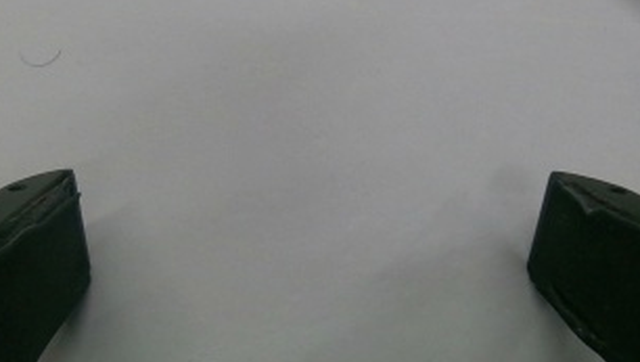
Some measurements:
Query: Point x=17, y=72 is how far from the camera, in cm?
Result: Estimated at 11.0 cm.
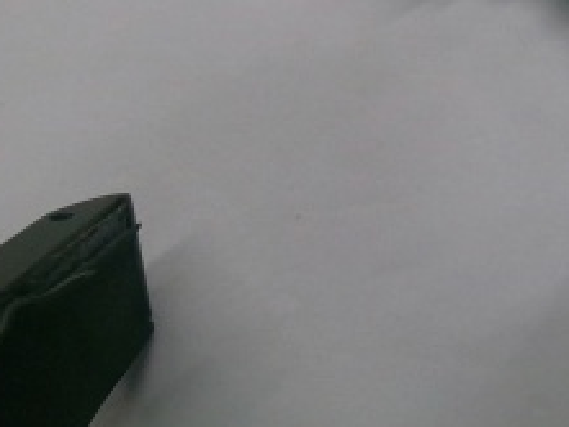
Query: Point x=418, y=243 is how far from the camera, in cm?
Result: Estimated at 9.8 cm.
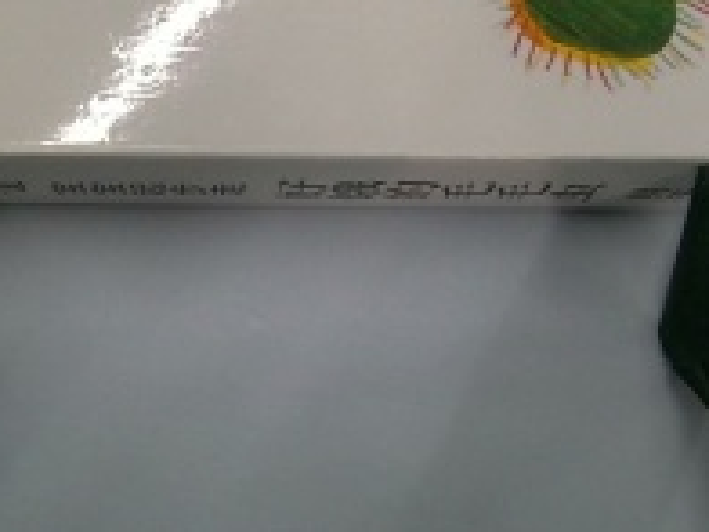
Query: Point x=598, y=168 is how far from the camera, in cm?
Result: Estimated at 8.7 cm.
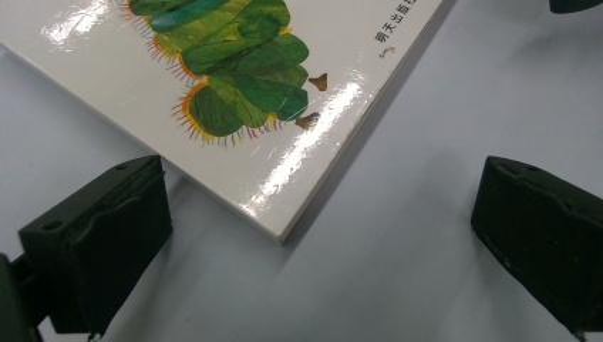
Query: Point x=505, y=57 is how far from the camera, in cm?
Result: Estimated at 12.0 cm.
